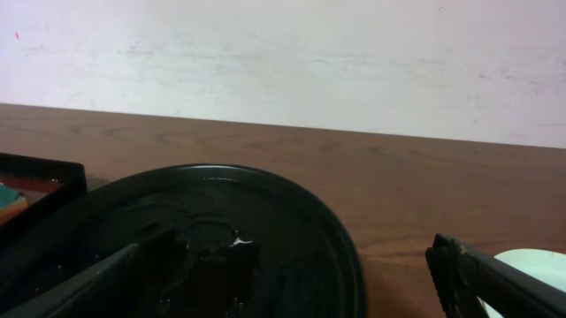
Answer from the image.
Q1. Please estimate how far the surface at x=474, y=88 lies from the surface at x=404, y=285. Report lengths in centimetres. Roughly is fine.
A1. ~43 cm

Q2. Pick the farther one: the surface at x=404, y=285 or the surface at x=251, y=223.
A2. the surface at x=251, y=223

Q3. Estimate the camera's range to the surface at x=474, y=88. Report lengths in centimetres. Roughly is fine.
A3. ~53 cm

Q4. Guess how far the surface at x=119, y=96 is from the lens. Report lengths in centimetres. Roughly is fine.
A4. ~66 cm

